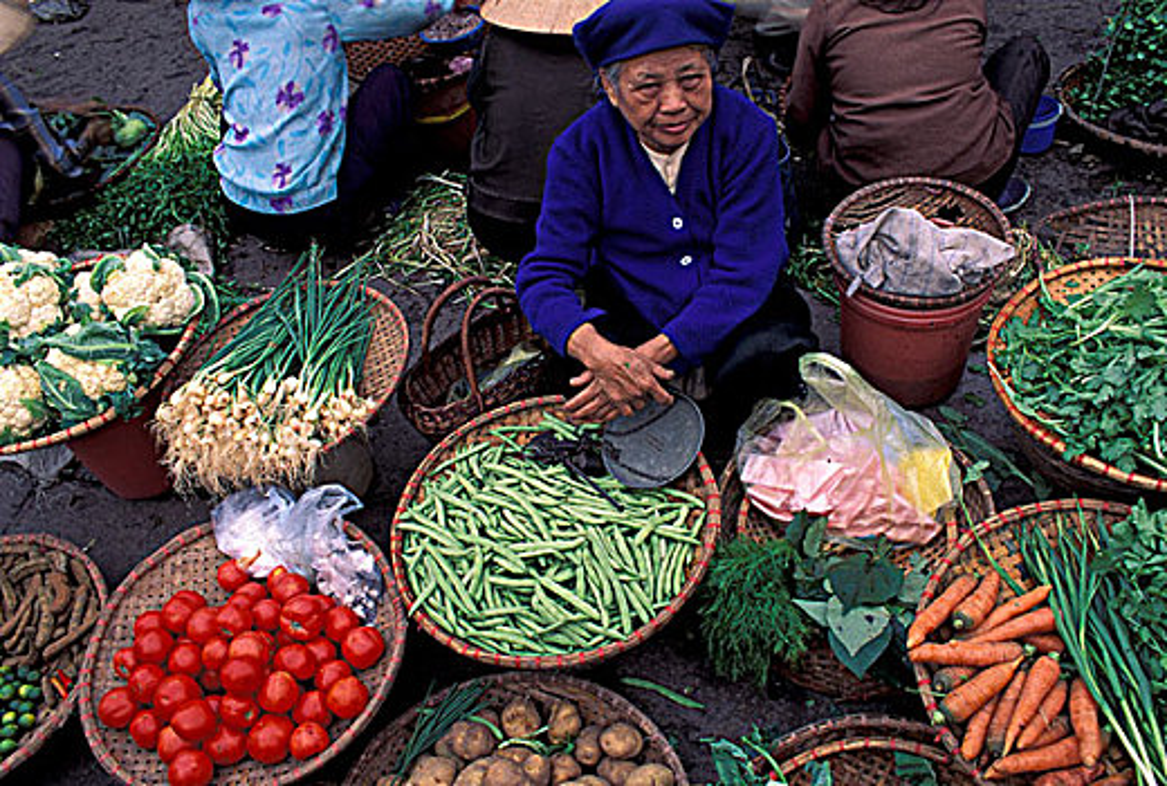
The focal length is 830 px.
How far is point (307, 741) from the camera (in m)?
2.40
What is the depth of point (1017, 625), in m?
2.35
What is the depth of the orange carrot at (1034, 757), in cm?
214.6
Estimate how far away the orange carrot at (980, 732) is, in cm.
218.9
